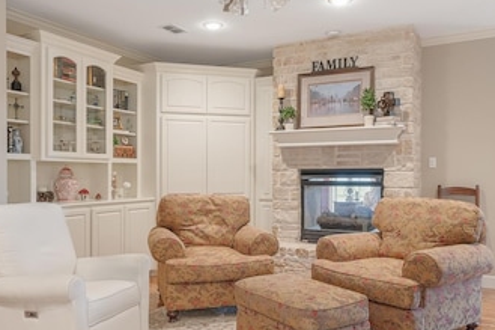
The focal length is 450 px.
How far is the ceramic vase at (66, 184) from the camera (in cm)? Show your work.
Opposite edges: (66, 165), (66, 202)
Actual span ≈ 35.4 cm
Apparent span = 202 - 165 = 37 px
Distance = focal length * actual span / apparent span = 450 * 35.4 / 37 = 430.5 cm
